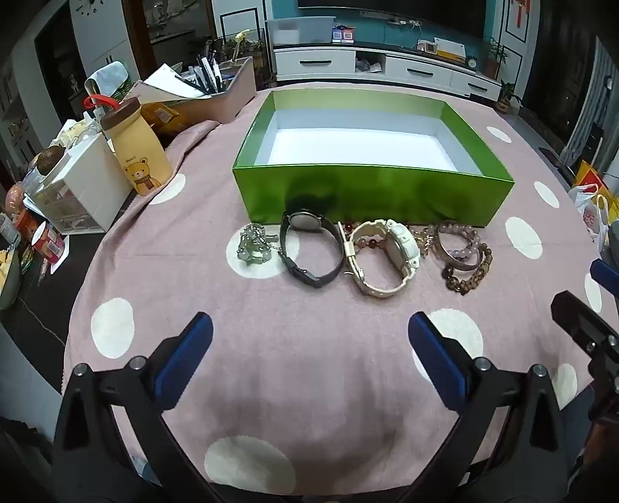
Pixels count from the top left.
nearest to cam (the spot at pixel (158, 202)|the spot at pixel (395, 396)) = spot at pixel (395, 396)
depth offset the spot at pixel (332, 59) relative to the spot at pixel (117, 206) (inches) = 43
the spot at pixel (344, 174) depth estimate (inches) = 7
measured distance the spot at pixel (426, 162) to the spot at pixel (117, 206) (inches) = 18
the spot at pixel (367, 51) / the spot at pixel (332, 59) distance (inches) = 12
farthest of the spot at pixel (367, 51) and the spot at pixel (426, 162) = spot at pixel (367, 51)
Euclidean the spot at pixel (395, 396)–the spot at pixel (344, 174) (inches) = 7
